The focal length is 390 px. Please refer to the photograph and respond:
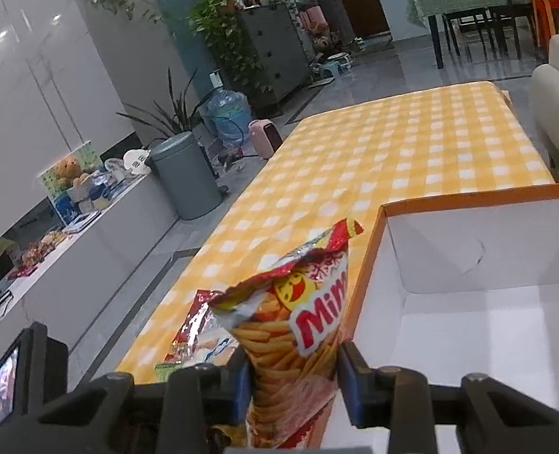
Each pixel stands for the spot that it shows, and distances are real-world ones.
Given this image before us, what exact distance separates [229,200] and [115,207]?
582 millimetres

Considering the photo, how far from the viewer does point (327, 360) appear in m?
0.122

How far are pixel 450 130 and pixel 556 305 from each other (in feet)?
1.719

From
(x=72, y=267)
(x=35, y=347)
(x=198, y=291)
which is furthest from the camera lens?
(x=72, y=267)

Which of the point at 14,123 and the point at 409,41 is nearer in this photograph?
the point at 14,123

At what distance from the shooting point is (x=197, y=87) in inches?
108.65

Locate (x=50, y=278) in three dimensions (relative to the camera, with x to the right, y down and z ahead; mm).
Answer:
(-902, 185, 1369)

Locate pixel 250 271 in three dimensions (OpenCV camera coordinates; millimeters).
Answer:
(-41, 63, 566)

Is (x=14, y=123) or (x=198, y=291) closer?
(x=198, y=291)

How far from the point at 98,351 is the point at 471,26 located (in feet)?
14.717

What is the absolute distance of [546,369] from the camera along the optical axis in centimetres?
26.0

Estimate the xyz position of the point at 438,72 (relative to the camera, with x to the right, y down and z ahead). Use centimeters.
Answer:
(131.5, -132.7, 298.5)

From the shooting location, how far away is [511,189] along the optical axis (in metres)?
0.301

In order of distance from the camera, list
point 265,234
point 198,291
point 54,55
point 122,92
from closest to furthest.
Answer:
1. point 198,291
2. point 265,234
3. point 54,55
4. point 122,92

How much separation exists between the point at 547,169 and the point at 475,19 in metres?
3.722

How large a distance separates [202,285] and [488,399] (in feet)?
1.790

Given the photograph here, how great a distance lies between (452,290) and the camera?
37.6cm

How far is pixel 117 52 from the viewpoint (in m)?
2.129

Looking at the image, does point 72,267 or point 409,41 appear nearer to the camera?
point 72,267

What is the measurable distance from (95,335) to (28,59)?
4.556 ft

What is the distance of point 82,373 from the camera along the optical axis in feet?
4.026

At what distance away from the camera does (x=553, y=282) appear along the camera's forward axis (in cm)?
32.5

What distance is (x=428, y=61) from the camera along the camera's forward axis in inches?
133.96
